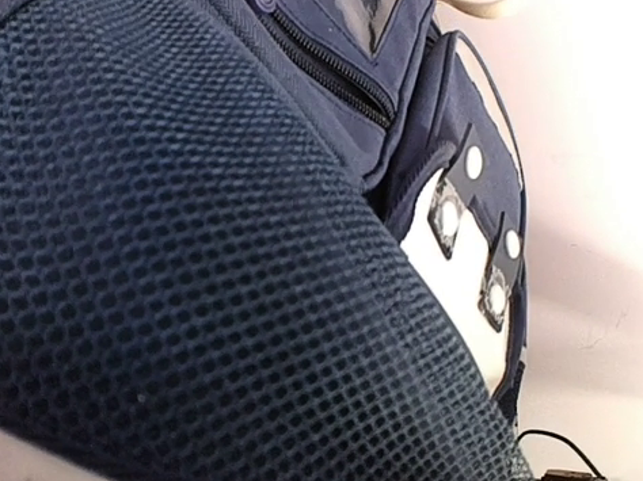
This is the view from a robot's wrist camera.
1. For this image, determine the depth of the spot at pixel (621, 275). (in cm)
Looks like 54.8 cm.
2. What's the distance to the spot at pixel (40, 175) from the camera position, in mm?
I'd estimate 57 mm.
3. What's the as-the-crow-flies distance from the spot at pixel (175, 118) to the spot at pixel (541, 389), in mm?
approx 716 mm
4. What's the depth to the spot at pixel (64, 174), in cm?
6.0 cm or so.
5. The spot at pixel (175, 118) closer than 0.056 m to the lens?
no
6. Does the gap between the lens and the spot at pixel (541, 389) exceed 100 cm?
no
